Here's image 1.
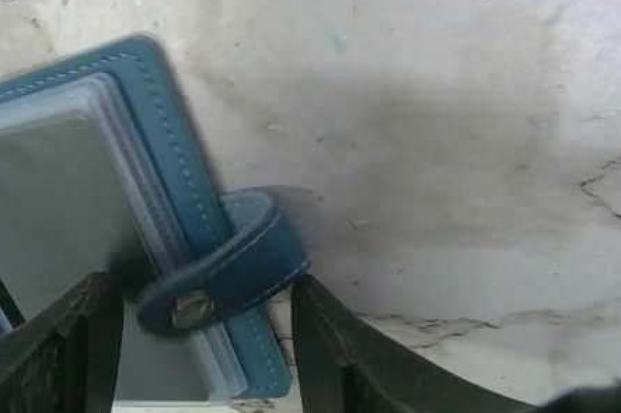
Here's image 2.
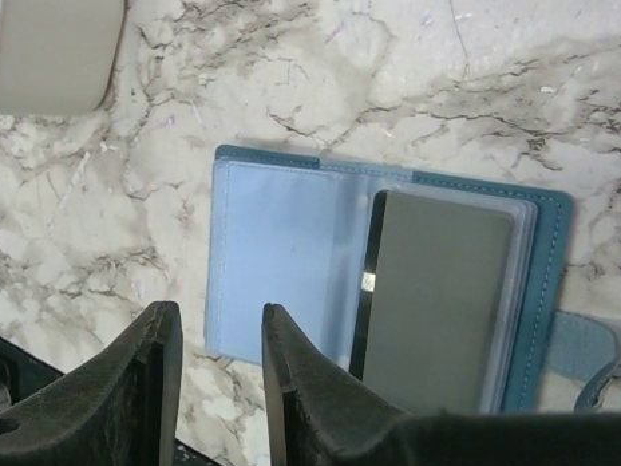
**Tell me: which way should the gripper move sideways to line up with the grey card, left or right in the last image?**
right

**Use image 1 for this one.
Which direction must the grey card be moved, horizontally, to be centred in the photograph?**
right

